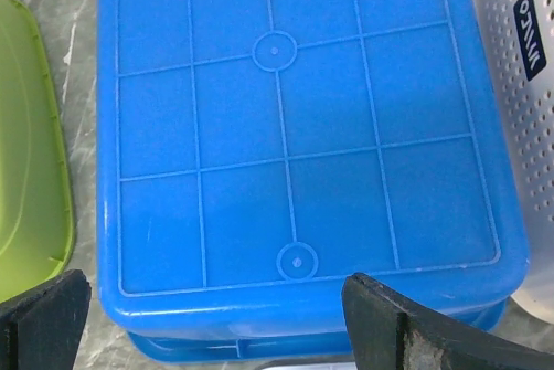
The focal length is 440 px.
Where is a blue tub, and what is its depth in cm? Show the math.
Location: (300, 130)
Opposite edges: (97, 164), (511, 164)
Size in pixels = 511 - 97 = 414 px
Real size ≈ 25.0 cm
Distance = focal length * real size / size in pixels = 440 * 25.0 / 414 = 26.6 cm
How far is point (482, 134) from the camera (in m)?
0.246
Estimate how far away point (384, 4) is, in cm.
27.4
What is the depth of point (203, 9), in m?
0.296
